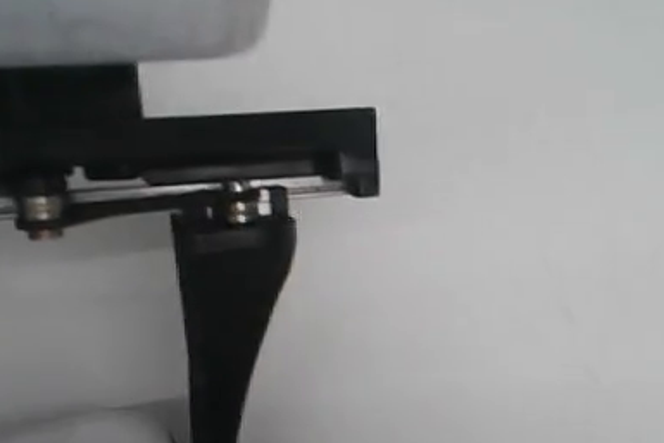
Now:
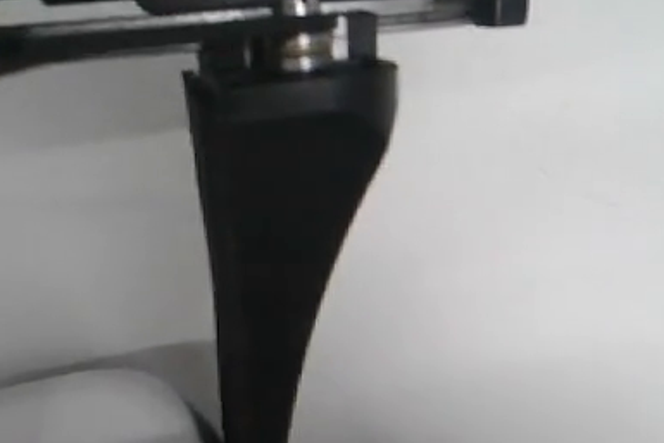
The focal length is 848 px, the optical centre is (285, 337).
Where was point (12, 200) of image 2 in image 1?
[48, 305]
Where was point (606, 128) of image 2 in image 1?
[449, 257]
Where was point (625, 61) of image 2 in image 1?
[462, 213]
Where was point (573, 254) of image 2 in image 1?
[427, 339]
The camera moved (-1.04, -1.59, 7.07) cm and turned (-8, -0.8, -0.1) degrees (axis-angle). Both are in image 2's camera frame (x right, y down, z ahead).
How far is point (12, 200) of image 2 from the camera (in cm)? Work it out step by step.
In image 1: (48, 305)
Lens distortion: small
Without the rotation = (48, 305) rotated by (8, 0.8, 0.1) degrees = (57, 185)
Shift in x = 57 - 12 = 45 px
Pixels from centre = 57 - 285 = -228 px
Depth = (focal length * move right - pixels from centre * move ahead) / shift = (848 * (-1.04) - (-228) * 7.07) / 45 = (-881.92 - (-1611.96)) / 45 = 730.04 / 45 = 16.2 cm
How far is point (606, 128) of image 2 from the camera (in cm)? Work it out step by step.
In image 1: (449, 257)
Lens distortion: small
Without the rotation = (449, 257) rotated by (8, 0.8, 0.1) degrees = (466, 135)
Shift in x = 466 - 606 = -140 px
Pixels from centre = 466 - 285 = 181 px
Depth = (focal length * move right - pixels from centre * move ahead) / shift = (848 * (-1.04) - 181 * 7.07) / (-140) = (-881.92 - 1279.67) / (-140) = -2161.59 / (-140) = 15.4 cm
